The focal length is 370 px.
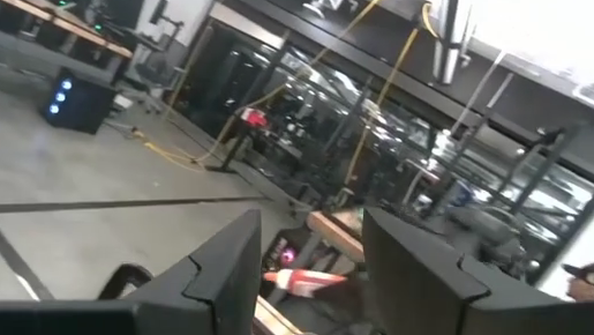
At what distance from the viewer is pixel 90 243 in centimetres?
211.0

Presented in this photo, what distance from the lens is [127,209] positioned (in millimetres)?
2699

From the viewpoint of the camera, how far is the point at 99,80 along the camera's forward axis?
11.614 ft

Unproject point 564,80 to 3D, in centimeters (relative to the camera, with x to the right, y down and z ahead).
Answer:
(261.9, -85.5, 371.2)

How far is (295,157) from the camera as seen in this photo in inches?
196.31

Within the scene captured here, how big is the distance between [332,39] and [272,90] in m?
1.04

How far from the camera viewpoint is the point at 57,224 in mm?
2085

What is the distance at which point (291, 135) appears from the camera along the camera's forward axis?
4968mm

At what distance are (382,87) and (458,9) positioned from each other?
2076 millimetres

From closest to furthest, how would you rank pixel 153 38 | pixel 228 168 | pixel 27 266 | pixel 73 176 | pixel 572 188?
1. pixel 27 266
2. pixel 73 176
3. pixel 572 188
4. pixel 153 38
5. pixel 228 168

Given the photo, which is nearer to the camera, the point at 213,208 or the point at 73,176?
the point at 73,176

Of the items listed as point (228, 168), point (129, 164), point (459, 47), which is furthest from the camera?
point (228, 168)

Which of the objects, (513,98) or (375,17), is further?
(375,17)

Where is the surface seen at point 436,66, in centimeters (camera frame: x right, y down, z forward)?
(144.2, -104.7, 389.6)

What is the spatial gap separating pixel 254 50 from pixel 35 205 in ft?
12.22

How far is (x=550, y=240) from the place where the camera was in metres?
3.83

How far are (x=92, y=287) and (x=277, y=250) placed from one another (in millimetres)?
1133

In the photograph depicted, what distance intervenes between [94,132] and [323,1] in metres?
3.27

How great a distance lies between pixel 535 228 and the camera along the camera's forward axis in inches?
153.84

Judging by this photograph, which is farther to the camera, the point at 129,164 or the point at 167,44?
the point at 167,44

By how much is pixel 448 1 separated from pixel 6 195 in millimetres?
2994

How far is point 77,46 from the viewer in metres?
3.49

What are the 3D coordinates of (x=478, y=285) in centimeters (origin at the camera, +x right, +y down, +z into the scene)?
(3.0, 2.0, 6.4)
